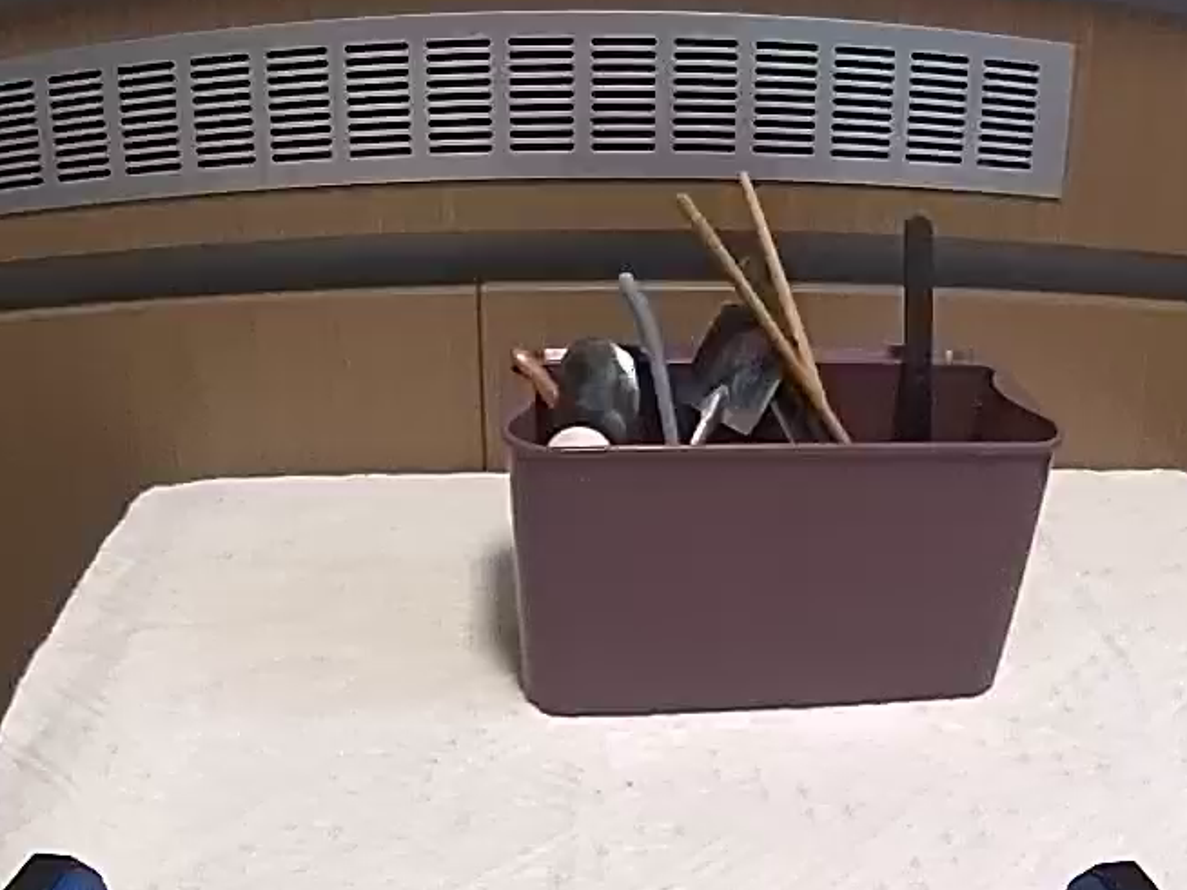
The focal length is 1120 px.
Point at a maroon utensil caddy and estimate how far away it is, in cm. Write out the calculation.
Pixel: (863, 571)
Endpoints: (514, 550), (1038, 518)
Size in pixels = √((1038 − 514)² + (550 − 518)²) = 525 px
True size ≈ 17.9 cm
Depth = focal length × true size ÷ size in pixels = 1120 × 17.9 ÷ 525 = 38.2 cm
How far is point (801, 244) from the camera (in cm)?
53.0
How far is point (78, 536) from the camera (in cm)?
58.7
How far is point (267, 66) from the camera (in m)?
0.47
